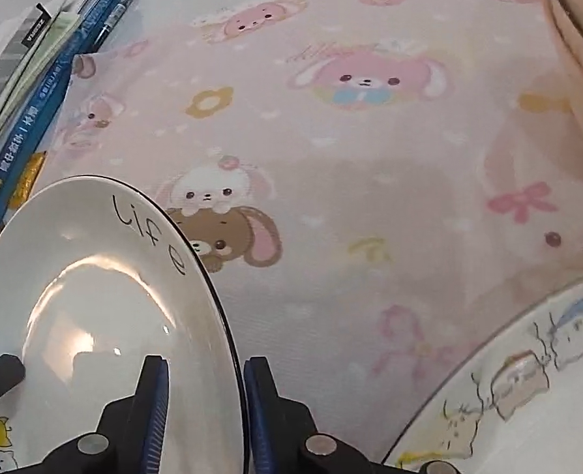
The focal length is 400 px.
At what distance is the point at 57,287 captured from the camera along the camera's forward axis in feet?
0.574

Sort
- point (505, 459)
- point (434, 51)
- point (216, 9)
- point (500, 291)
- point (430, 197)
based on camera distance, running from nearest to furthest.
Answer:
point (505, 459)
point (500, 291)
point (430, 197)
point (434, 51)
point (216, 9)

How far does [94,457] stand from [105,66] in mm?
346

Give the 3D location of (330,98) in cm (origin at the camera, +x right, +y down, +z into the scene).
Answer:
(2.3, -7.2, 20.1)

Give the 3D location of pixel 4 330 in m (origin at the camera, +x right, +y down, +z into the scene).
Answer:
(-0.155, 0.051, 0.174)

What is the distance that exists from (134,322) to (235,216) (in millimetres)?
74

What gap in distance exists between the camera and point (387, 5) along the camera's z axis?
0.209 meters

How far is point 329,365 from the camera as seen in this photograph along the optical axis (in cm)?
15.6

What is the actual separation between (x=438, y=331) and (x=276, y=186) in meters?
0.101

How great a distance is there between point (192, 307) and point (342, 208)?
8.3 cm

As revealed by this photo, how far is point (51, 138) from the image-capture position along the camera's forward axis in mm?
314

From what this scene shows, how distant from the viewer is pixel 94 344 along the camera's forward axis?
0.160 m

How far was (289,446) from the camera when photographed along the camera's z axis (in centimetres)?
8.0

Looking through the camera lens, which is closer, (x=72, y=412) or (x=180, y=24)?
(x=72, y=412)

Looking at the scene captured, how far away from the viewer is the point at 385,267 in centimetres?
16.1

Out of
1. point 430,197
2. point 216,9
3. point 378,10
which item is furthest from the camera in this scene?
point 216,9

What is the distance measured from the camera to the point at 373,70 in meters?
0.197

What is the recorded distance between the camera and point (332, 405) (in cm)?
14.9

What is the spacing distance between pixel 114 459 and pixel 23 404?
0.152 m

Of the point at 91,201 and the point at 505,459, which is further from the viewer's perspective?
the point at 91,201

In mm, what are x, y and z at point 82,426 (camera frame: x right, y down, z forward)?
(-92, 87, 150)

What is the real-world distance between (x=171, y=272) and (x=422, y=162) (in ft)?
0.381

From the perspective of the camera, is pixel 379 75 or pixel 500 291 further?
pixel 379 75
